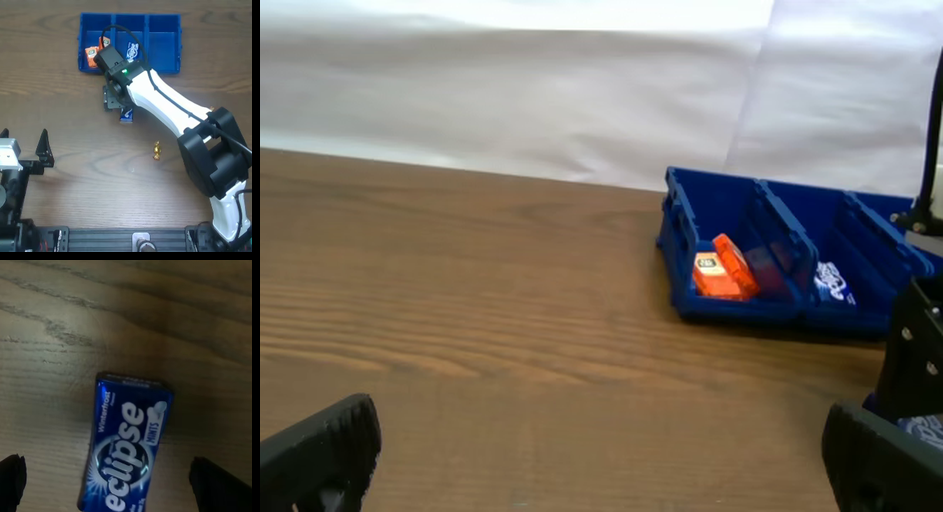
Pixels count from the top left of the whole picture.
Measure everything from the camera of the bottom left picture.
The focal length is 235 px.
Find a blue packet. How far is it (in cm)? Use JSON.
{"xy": [130, 441], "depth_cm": 11.4}
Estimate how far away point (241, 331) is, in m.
0.125
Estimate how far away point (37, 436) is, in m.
0.142
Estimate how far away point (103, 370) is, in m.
0.132
